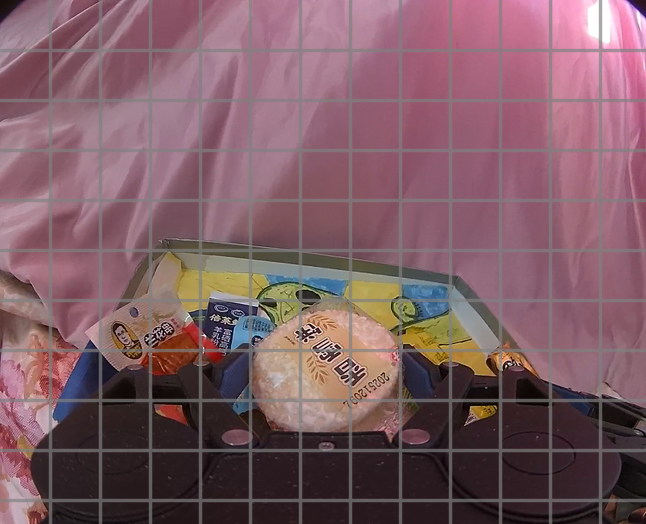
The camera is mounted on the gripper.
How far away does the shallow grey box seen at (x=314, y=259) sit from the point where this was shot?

The shallow grey box seen at (x=314, y=259) sits about 310mm away.

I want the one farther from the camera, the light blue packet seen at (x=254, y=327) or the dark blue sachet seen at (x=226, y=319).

I think the dark blue sachet.

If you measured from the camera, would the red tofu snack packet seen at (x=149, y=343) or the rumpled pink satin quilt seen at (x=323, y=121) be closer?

Closer: the red tofu snack packet

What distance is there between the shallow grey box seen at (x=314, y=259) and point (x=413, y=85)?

Somewhere around 211mm.

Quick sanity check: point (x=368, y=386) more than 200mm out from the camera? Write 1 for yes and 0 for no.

0

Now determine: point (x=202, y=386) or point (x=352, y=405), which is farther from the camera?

Point (x=352, y=405), by depth.

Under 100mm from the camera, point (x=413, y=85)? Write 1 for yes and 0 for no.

0

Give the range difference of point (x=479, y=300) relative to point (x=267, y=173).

I'd say 42mm.

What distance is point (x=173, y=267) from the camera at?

264mm, roughly.

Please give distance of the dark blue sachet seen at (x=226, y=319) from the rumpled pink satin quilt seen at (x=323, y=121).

They're about 192mm apart.

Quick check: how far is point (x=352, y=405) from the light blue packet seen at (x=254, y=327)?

108mm

